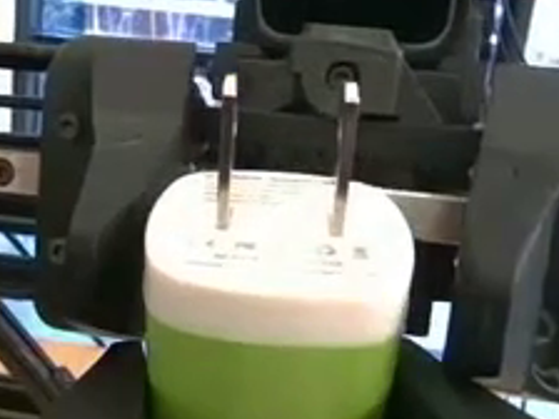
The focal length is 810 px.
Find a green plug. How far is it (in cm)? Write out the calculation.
Pixel: (270, 360)
Endpoints: (144, 342), (395, 358)
Apparent size = sqrt((395 - 144)**2 + (358 - 342)**2) = 252 px
Actual size ~ 2.8 cm
Depth = focal length * actual size / apparent size = 810 * 2.8 / 252 = 9.0 cm
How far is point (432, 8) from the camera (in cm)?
17.0
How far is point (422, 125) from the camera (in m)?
0.152
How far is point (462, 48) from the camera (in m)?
0.169
